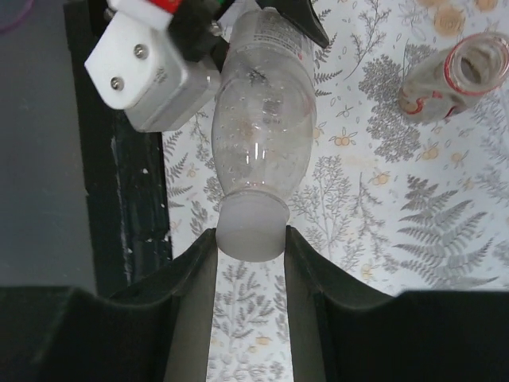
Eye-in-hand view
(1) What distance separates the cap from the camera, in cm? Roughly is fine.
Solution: 14
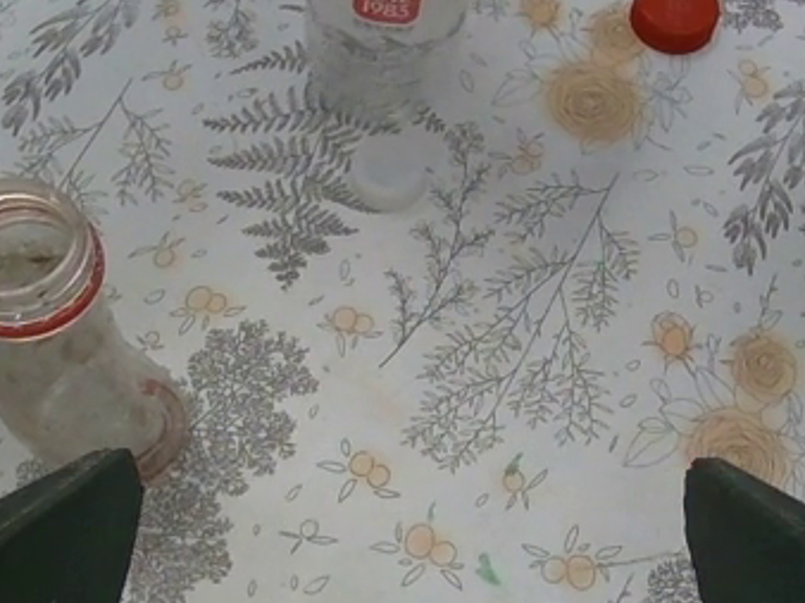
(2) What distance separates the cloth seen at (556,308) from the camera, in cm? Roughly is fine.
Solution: 39
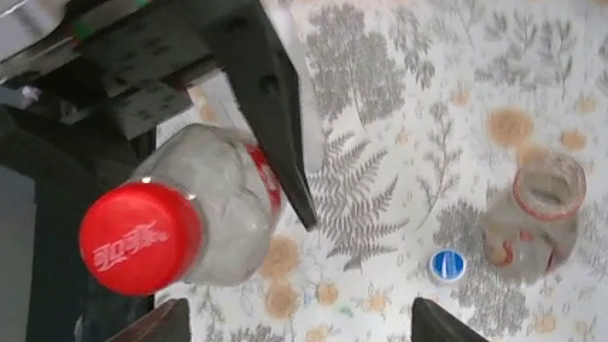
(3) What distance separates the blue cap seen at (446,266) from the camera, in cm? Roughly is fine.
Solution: 45
